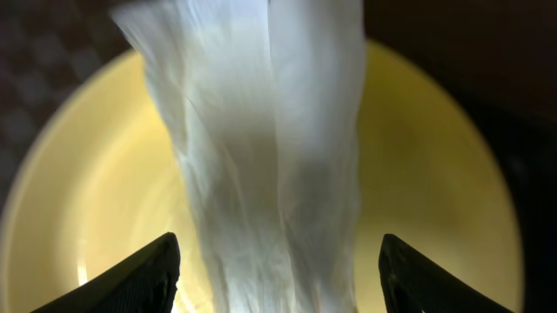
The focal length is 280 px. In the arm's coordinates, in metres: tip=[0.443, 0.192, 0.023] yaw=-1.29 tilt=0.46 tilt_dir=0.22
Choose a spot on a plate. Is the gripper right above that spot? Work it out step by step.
Plate: pixel (97, 199)
Where the gripper would land: (274, 241)
Offset right in the picture: about -0.073 m
Offset up in the picture: about 0.017 m
Picture right, in the arm's axes = (cos(yaw), sin(yaw)) = (cos(-1.29), sin(-1.29)) = (0.277, -0.961)
Picture up, in the arm's axes = (-sin(yaw), cos(yaw)) = (0.961, 0.277)
Move = offset right * picture right + offset up * picture up = -0.073 * (0.277, -0.961) + 0.017 * (0.961, 0.277) = (-0.004, 0.075) m
New position = tip + move = (0.443, 0.192) + (-0.004, 0.075) = (0.439, 0.267) m
Length of the move = sqrt((-0.004)^2 + 0.075^2) = 0.075 m
Lined up (within 0.02 m)? 0.075 >= 0.02, so no
